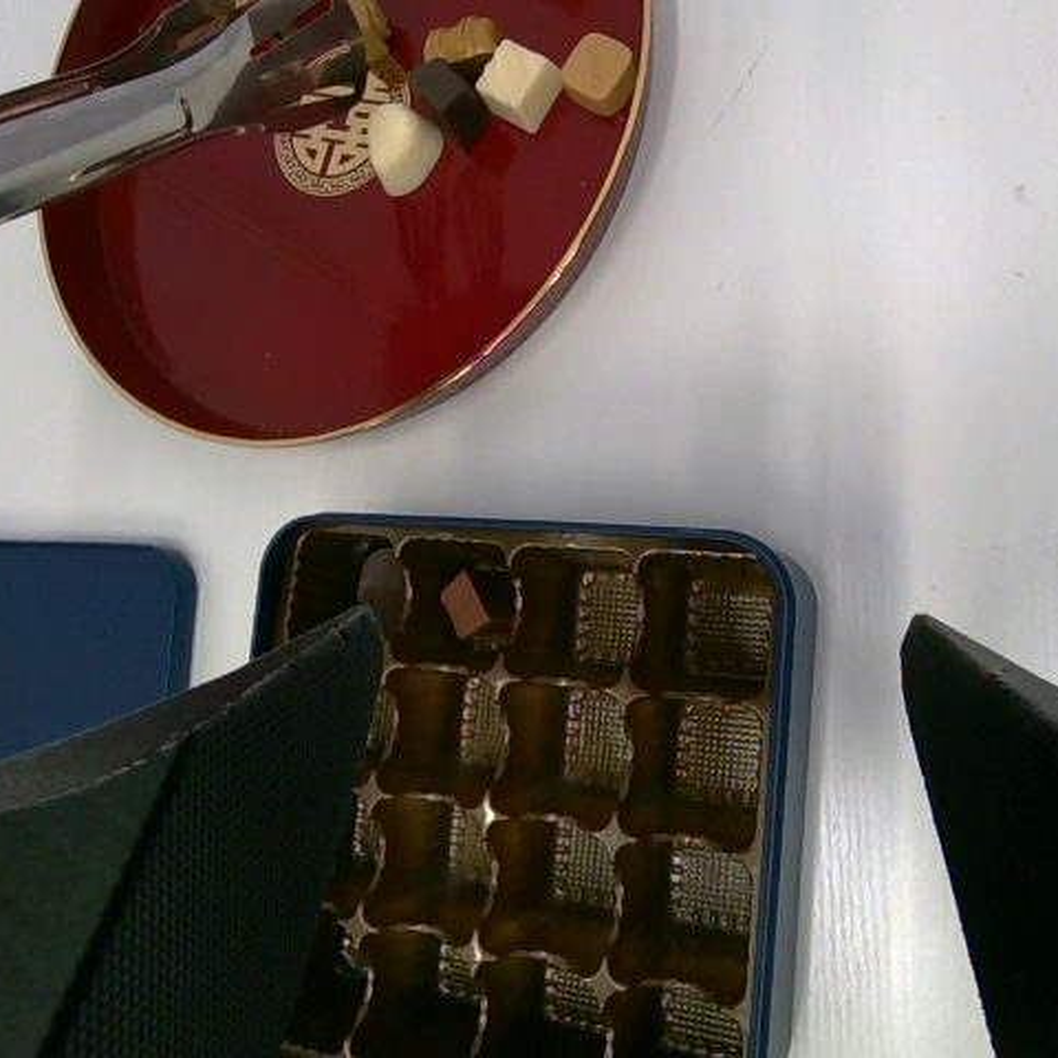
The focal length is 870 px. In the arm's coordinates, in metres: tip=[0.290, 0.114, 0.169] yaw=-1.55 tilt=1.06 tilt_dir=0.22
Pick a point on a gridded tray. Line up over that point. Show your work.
Gridded tray: at (549, 880)
Spot straight below the gripper: (759, 643)
Error right in the picture ≈ -0.085 m
Error up in the picture ≈ -0.081 m
Picture right, in the arm's axes = (cos(yaw), sin(yaw)) = (cos(-1.55), sin(-1.55)) = (0.021, -1.000)
Picture up, in the arm's axes = (-sin(yaw), cos(yaw)) = (1.000, 0.021)
Move = error right × picture right + error up × picture up = -0.085 × (0.021, -1.000) + (-0.081) × (1.000, 0.021) = (-0.083, 0.083) m
Target = tip + move = (0.290, 0.114) + (-0.083, 0.083) = (0.207, 0.197) m
Distance to move = √((-0.083)² + 0.083²) = 0.117 m
Lined up already (within 0.02 m)? 0.117 ≥ 0.02, so no
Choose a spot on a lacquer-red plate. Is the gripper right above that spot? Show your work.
Lacquer-red plate: at (270, 303)
Spot straight below the gripper: (759, 643)
Error right in the picture ≈ -0.227 m
Error up in the picture ≈ 0.149 m
Picture right, in the arm's axes = (cos(yaw), sin(yaw)) = (cos(-1.55), sin(-1.55)) = (0.021, -1.000)
Picture up, in the arm's axes = (-sin(yaw), cos(yaw)) = (1.000, 0.021)
Move = error right × picture right + error up × picture up = -0.227 × (0.021, -1.000) + 0.149 × (1.000, 0.021) = (0.144, 0.230) m
Target = tip + move = (0.290, 0.114) + (0.144, 0.230) = (0.434, 0.344) m
Distance to move = √(0.144² + 0.230²) = 0.271 m
Lined up (within 0.02 m)? 0.271 ≥ 0.02, so no
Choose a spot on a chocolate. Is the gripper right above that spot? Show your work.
Chocolate: at (441, 93)
Spot straight below the gripper: (759, 643)
Error right in the picture ≈ -0.128 m
Error up in the picture ≈ 0.212 m
Picture right, in the arm's axes = (cos(yaw), sin(yaw)) = (cos(-1.55), sin(-1.55)) = (0.021, -1.000)
Picture up, in the arm's axes = (-sin(yaw), cos(yaw)) = (1.000, 0.021)
Move = error right × picture right + error up × picture up = -0.128 × (0.021, -1.000) + 0.212 × (1.000, 0.021) = (0.209, 0.132) m
Target = tip + move = (0.290, 0.114) + (0.209, 0.132) = (0.499, 0.246) m
Distance to move = √(0.209² + 0.132²) = 0.247 m
Lined up (within 0.02 m)? 0.247 ≥ 0.02, so no
